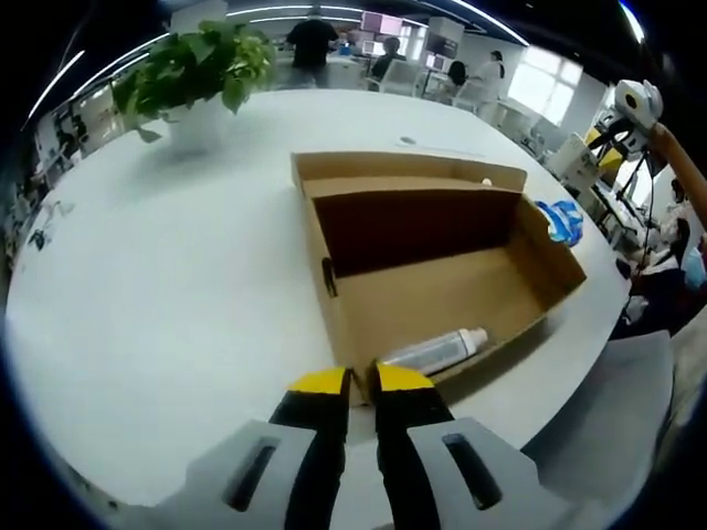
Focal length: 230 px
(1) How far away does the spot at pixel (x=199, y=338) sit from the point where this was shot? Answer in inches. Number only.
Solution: 6.9
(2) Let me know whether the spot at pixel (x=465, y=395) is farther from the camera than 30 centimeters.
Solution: No.
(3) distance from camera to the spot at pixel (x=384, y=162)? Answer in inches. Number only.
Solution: 13.5
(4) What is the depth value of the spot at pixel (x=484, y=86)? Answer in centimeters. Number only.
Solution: 235.4
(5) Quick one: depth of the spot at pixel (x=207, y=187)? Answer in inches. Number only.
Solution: 12.1
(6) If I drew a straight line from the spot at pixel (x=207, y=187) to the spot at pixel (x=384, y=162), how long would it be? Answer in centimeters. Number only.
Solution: 29.4
